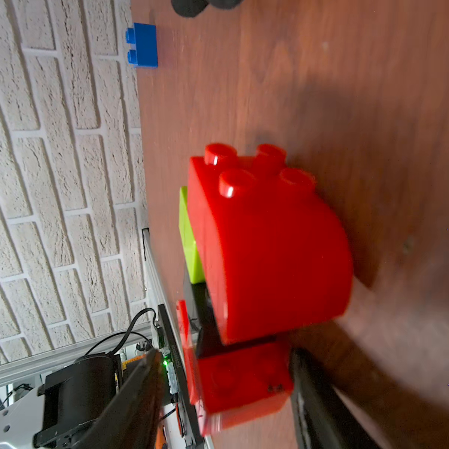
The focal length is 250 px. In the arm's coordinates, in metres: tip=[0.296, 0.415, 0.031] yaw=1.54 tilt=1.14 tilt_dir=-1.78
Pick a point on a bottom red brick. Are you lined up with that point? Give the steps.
Bottom red brick: at (238, 381)
Spot straight below the gripper: (276, 345)
Gap right in the image ≈ 0.012 m (measured parallel to the ground, though from here the point appears left of the landing spot)
Gap up in the image ≈ 0.005 m (measured parallel to the ground, though from here the point appears below the landing spot)
Image right, in the arm's axes = (cos(yaw), sin(yaw)) = (cos(1.54), sin(1.54)) = (0.031, 1.000)
Image up, in the arm's axes = (-sin(yaw), cos(yaw)) = (-1.000, 0.031)
Move = gap right * image right + gap up * image up = 0.012 * (0.031, 1.000) + 0.005 * (-1.000, 0.031) = (-0.005, 0.012) m
Target = tip + move = (0.296, 0.415) + (-0.005, 0.012) = (0.291, 0.427) m
Distance to move = sqrt((-0.005)^2 + 0.012^2) = 0.013 m
Lined up (within 0.02 m)? 0.013 < 0.02, so yes
